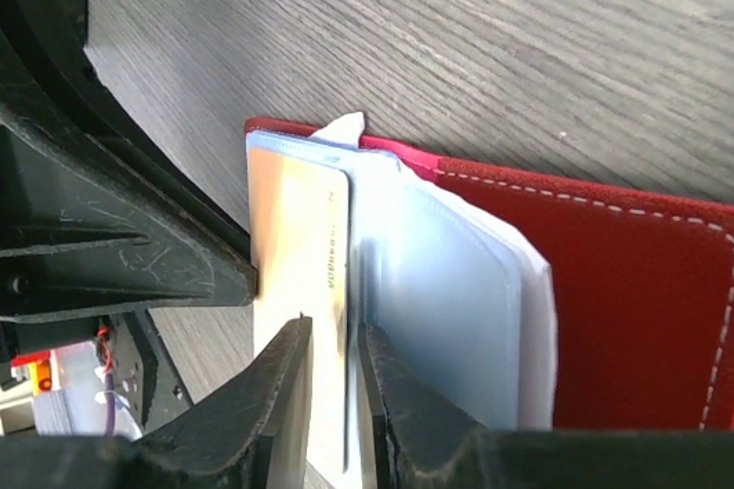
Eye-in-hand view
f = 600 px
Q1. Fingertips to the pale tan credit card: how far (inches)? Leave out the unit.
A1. 1.5

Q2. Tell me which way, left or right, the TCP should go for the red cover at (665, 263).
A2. right

